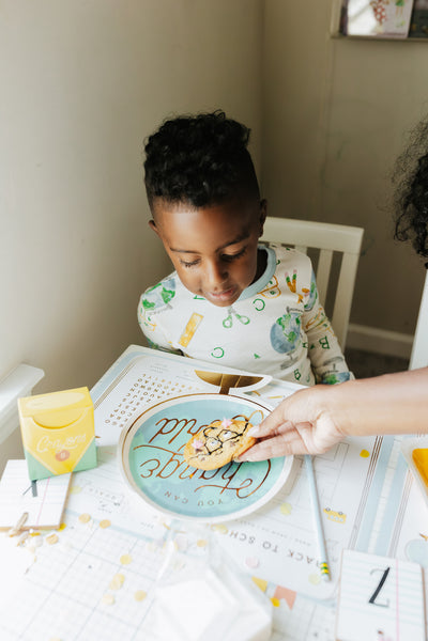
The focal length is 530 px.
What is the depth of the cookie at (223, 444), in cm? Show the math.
Edges: (185, 462), (251, 424)
Real size parallel to the image plane: about 11.4 cm
Size in the image = sqrt((251 - 185)^2 + (462 - 424)^2) = 76 px
Distance = focal length * real size / size in the image = 530 * 11.4 / 76 = 79.5 cm
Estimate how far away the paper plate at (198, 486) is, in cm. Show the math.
Edges: (120, 461), (294, 461)
Real size parallel to the image plane: about 25.0 cm
Size in the image = 294 - 120 = 174 px
Distance = focal length * real size / size in the image = 530 * 25.0 / 174 = 76.1 cm
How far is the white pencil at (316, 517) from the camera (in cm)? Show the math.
Edges: (308, 455), (325, 580)
Real size parallel to the image plane: about 16.6 cm
Size in the image = sqrt((325 - 308)^2 + (580 - 455)^2) = 126 px
Distance = focal length * real size / size in the image = 530 * 16.6 / 126 = 69.8 cm
